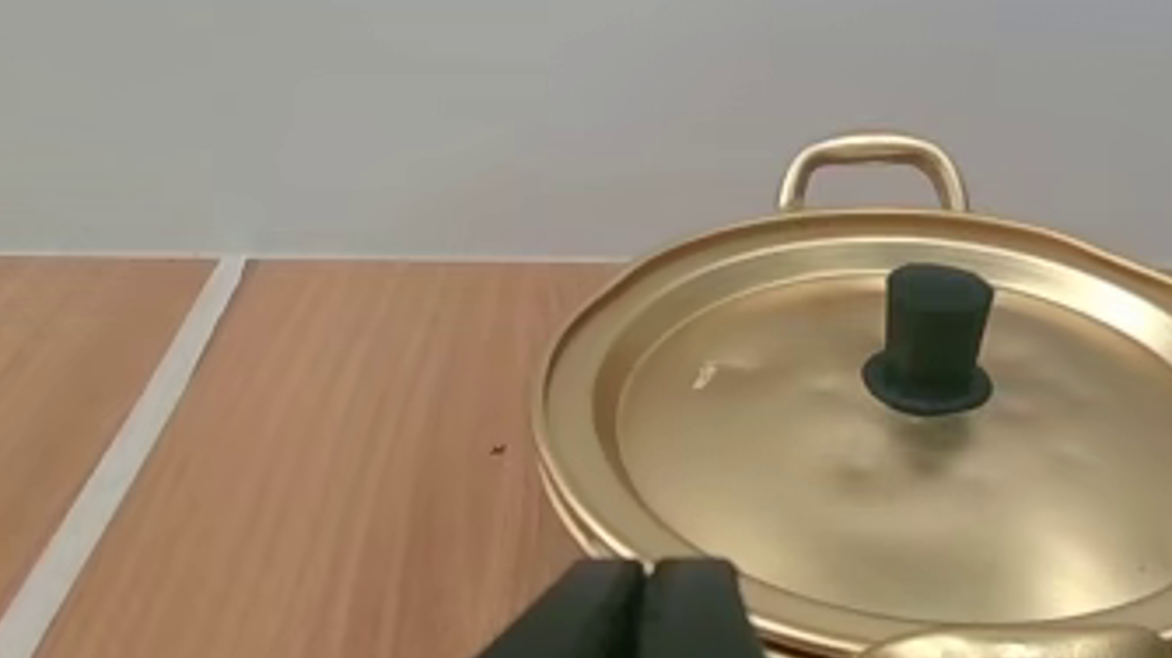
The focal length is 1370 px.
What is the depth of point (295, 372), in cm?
43.8
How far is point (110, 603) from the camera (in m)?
0.339
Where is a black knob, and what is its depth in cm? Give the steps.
Location: (925, 372)
Edges: (928, 264), (928, 414)
Span in the image = 414 − 264 = 150 px
Real span ≈ 3.2 cm
Depth = focal length × real span ÷ span in the image = 1370 × 3.2 ÷ 150 = 29.2 cm
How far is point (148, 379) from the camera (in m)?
0.431
